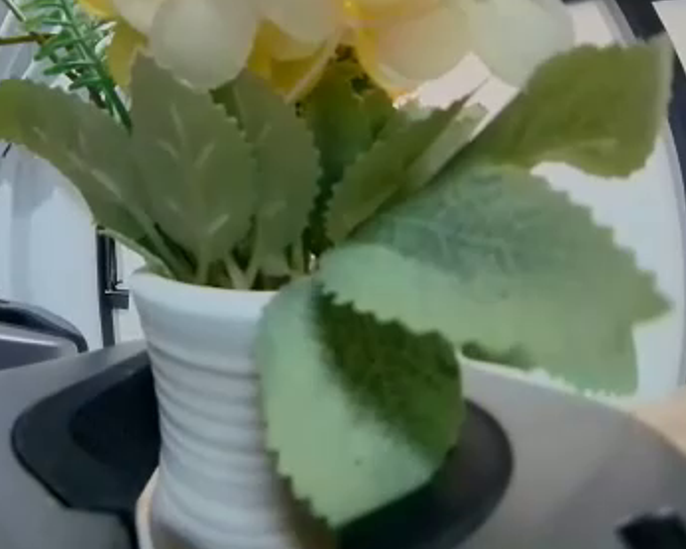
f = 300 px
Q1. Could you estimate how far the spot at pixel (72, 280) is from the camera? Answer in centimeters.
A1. It's 136.4 cm away.

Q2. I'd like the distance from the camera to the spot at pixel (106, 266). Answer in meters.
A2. The depth is 1.434 m.

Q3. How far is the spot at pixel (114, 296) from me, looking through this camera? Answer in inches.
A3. It's roughly 57.4 in from the lens.

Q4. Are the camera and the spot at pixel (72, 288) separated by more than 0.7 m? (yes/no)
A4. yes

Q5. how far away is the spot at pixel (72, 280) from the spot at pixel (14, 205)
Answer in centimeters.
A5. Somewhere around 84.9 cm.

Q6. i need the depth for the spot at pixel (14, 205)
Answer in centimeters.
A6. That's 127.3 cm.

